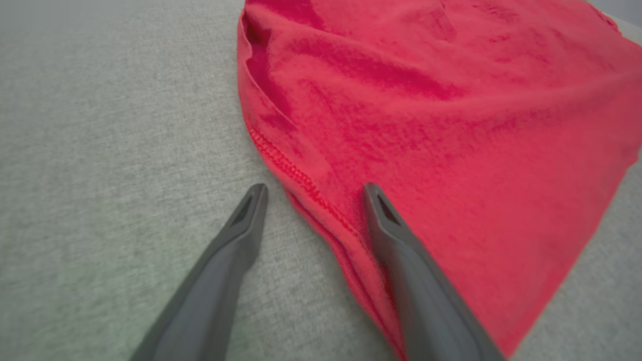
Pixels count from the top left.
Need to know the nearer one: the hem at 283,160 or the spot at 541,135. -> hem at 283,160
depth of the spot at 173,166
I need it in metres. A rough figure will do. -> 0.11
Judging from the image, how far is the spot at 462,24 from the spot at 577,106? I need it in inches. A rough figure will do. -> 4
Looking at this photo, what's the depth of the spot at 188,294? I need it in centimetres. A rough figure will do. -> 6
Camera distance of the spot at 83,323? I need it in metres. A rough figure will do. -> 0.07
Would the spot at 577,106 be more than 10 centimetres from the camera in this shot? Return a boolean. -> True
